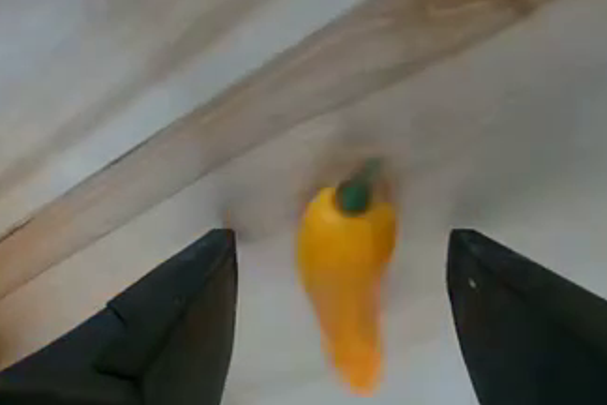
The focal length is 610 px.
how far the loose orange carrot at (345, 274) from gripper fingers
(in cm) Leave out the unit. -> 0.4
